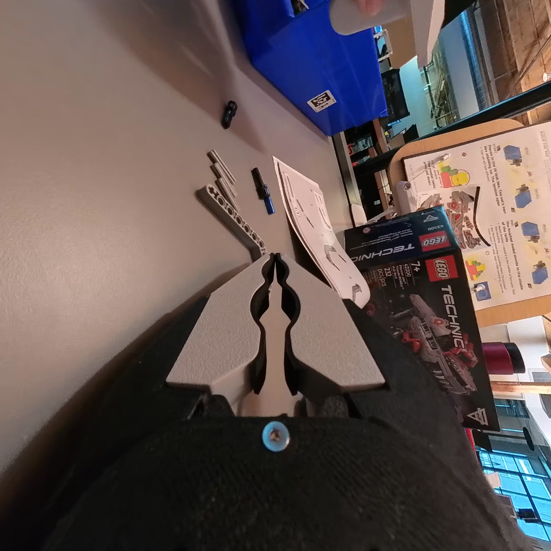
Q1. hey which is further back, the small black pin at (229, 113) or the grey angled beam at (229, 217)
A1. the small black pin

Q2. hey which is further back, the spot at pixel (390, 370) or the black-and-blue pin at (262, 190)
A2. the black-and-blue pin at (262, 190)

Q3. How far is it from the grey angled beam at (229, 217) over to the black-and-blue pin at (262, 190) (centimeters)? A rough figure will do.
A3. around 6 cm

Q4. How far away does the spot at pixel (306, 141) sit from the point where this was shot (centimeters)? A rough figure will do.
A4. around 32 cm

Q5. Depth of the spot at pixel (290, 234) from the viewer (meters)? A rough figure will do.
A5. around 0.22 m

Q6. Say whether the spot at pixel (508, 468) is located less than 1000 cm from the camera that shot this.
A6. yes

